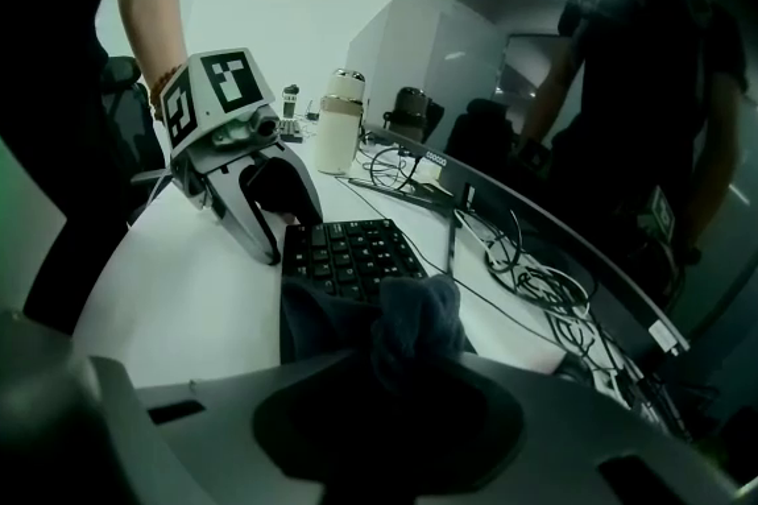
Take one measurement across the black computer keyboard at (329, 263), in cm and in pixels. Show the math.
Actual span ≈ 12.4 cm
Edge pixels: (283, 267), (416, 258)
Span in pixels = sqrt((416 - 283)^2 + (267 - 258)^2) = 133 px
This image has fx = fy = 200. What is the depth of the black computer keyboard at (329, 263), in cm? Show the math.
Depth = focal length * actual span / span in pixels = 200 * 12.4 / 133 = 18.6 cm
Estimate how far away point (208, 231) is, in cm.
18.6
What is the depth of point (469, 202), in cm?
42.4
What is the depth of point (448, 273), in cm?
22.0
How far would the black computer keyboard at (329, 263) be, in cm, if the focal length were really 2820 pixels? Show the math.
Depth = focal length * actual span / span in pixels = 2820 * 12.4 / 133 = 262.9 cm
